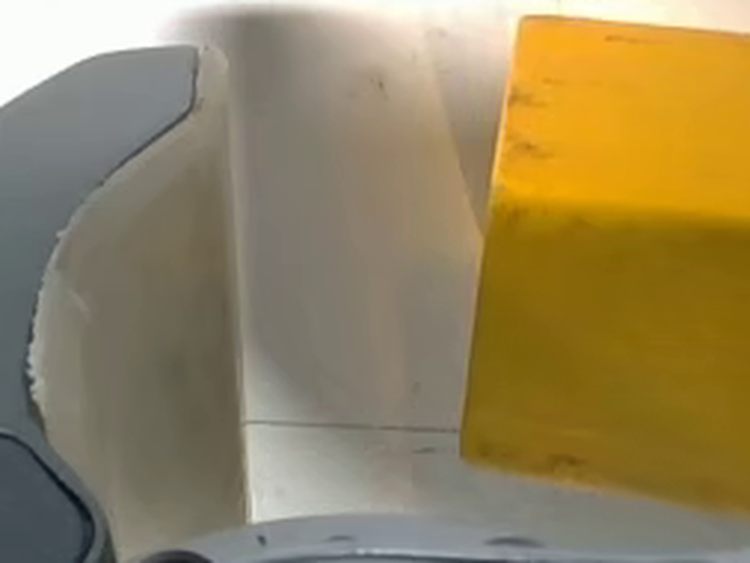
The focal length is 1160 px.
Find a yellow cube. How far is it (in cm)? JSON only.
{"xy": [712, 229], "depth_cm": 10.8}
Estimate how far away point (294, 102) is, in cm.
16.0
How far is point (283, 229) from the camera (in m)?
0.173
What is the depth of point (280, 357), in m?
0.187
